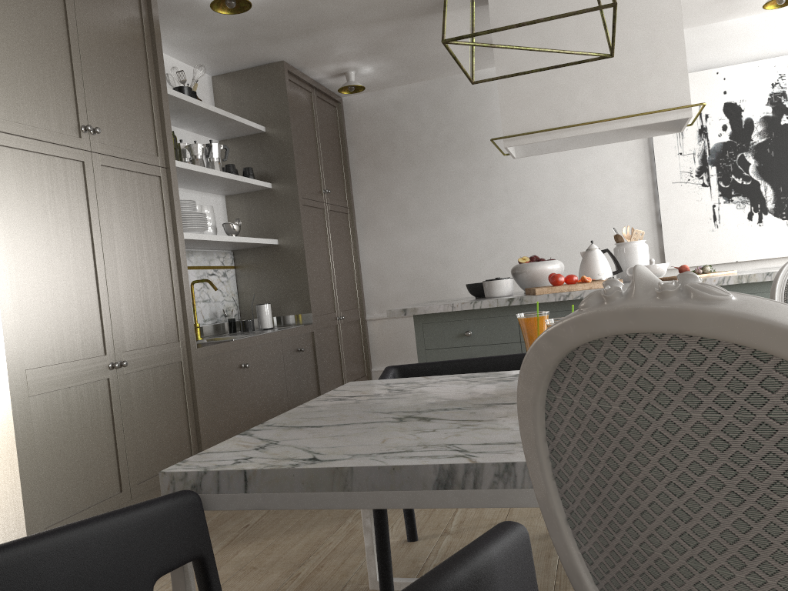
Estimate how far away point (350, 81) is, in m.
4.78
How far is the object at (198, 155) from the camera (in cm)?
380.5
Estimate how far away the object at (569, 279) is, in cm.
325.6
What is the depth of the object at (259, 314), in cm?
429.2
